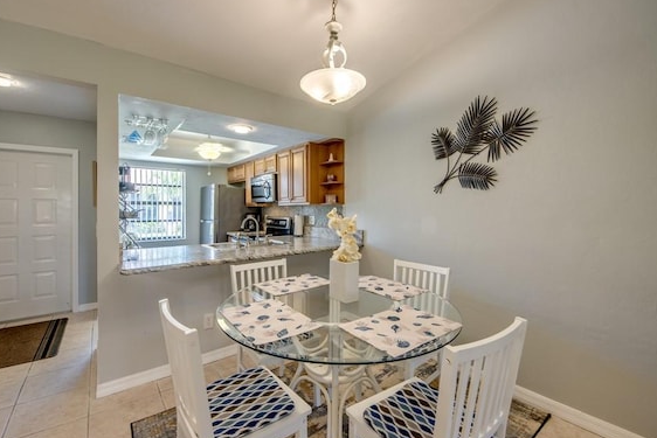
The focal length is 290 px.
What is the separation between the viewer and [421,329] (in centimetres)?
142

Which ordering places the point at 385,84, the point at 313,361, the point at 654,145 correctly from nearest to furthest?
the point at 313,361 → the point at 654,145 → the point at 385,84

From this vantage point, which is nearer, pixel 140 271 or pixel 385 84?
pixel 140 271

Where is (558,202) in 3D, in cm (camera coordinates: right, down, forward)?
(154, -11, 200)

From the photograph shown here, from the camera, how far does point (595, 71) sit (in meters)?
1.84

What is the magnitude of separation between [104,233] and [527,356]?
10.4 feet

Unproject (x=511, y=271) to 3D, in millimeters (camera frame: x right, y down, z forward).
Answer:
(1366, 392, 2222)

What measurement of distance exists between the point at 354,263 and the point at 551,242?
137 cm

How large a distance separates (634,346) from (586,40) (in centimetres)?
188

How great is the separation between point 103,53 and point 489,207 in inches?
121

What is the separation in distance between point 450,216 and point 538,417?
1491 millimetres

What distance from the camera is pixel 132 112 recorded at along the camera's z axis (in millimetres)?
2422

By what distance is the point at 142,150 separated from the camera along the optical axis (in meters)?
4.02

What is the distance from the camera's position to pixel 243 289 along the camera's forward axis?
2049mm

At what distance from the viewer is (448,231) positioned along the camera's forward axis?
2.58m

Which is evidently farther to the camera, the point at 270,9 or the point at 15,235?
the point at 15,235

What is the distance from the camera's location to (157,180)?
5645 mm

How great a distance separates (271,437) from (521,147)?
235 centimetres

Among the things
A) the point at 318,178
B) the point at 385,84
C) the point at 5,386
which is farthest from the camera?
the point at 318,178

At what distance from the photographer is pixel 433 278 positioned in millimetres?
2285

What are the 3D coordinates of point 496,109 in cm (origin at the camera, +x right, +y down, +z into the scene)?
(128, -84, 225)

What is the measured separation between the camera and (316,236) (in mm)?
4093

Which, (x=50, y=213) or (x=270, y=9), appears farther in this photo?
(x=50, y=213)
